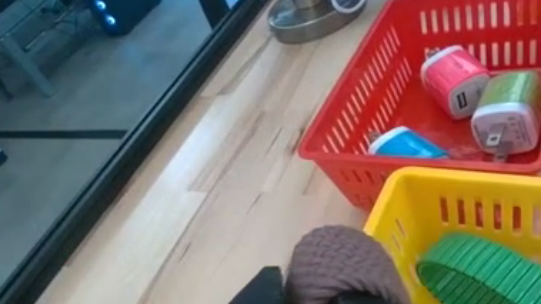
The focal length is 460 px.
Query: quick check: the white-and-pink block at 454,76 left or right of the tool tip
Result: Right
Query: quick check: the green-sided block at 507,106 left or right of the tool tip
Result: Right
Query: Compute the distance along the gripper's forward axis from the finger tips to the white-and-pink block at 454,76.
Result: 180 millimeters
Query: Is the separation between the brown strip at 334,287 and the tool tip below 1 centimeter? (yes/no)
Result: No
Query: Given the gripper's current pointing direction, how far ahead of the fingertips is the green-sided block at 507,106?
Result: 138 millimeters
